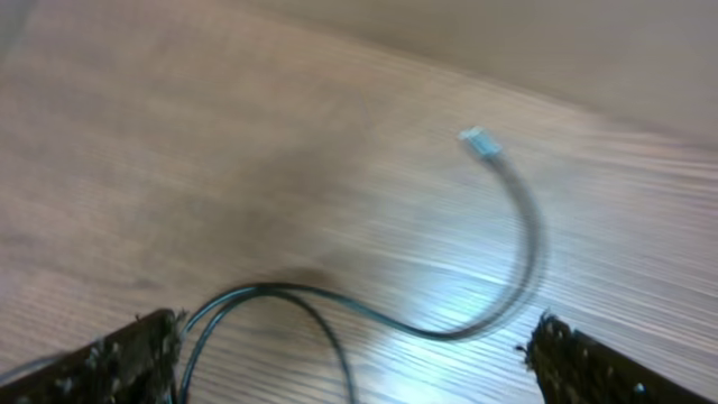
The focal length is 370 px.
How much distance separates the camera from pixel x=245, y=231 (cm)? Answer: 29.2 centimetres
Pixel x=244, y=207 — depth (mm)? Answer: 296 millimetres
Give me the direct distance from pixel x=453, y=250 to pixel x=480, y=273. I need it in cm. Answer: 2.7 centimetres
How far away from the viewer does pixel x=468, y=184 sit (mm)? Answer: 297 millimetres
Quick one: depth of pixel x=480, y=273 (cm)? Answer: 28.3 centimetres
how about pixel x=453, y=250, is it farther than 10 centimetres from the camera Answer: Yep
